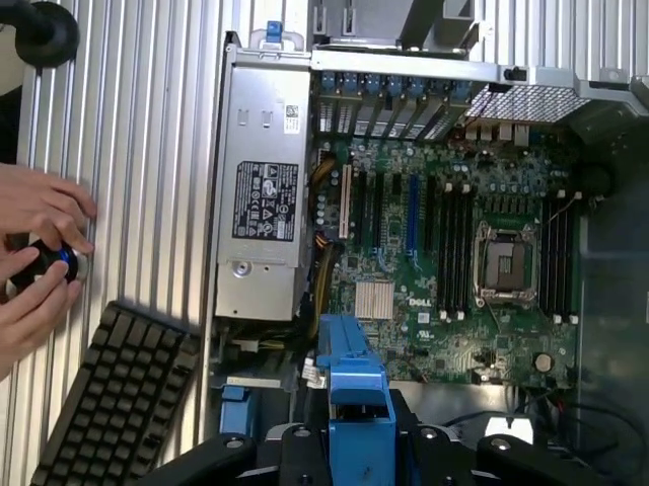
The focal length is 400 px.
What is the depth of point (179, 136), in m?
0.497
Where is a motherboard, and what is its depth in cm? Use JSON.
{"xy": [455, 253], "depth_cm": 47.8}
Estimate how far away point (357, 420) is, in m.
0.107
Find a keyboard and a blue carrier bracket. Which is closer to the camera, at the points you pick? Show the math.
Keyboard: at (118, 395), depth: about 45.1 cm
Blue carrier bracket: at (353, 376), depth: about 11.6 cm
Comparison: 11.6 < 45.1
Closer: blue carrier bracket
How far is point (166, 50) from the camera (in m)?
0.503
